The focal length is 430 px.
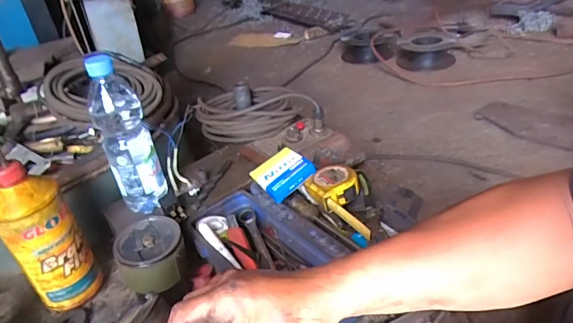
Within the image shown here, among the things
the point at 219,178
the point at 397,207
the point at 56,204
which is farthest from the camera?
the point at 219,178

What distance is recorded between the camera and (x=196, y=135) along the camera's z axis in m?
0.982

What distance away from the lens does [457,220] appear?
14.61 inches

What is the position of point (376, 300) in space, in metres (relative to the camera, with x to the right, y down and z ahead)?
(0.072, 0.112, 0.345)

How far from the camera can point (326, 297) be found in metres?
0.340

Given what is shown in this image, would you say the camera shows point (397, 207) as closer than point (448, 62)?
Yes

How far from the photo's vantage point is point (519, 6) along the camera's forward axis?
2.125 metres

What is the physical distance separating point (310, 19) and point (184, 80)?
89.6cm

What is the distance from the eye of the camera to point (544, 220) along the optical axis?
34.6 centimetres

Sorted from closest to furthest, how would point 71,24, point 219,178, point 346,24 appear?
point 219,178 → point 71,24 → point 346,24

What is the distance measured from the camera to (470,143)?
4.451 feet

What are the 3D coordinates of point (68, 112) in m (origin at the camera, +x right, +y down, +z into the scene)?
(-0.388, -0.087, 0.769)

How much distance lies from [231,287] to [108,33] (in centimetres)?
96.4

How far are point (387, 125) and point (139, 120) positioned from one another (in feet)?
3.451

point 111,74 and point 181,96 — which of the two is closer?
point 111,74

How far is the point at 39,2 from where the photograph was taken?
1.812m

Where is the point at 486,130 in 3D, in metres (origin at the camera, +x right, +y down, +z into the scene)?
(0.648, -0.101, 1.394)

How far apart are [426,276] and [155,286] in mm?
344

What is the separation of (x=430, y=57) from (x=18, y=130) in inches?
59.90

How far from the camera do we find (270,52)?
2.198 m

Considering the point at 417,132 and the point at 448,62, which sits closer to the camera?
the point at 417,132

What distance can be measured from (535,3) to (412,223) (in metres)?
2.052

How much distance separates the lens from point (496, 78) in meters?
1.684
